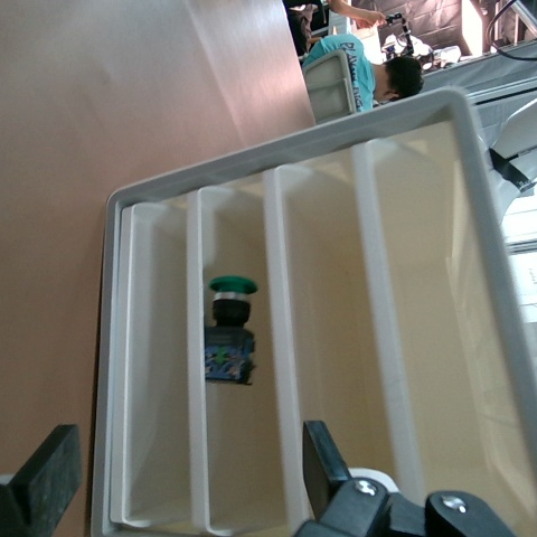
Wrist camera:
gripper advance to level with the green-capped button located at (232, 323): 0.168 meters
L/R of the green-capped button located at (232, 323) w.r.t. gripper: Right
